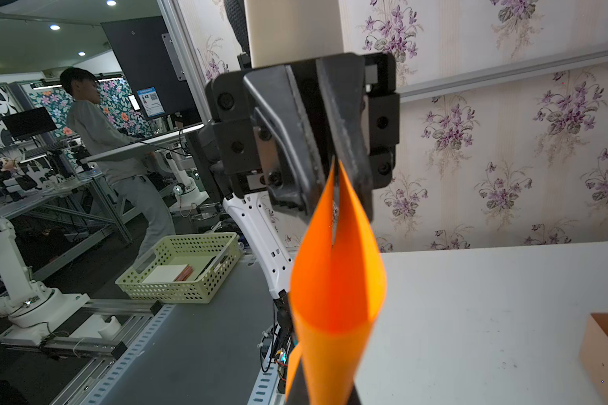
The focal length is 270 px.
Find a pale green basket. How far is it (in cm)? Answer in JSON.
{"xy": [202, 255], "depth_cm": 89.6}
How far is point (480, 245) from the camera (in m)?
0.738
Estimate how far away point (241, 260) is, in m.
0.856
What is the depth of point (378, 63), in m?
0.126
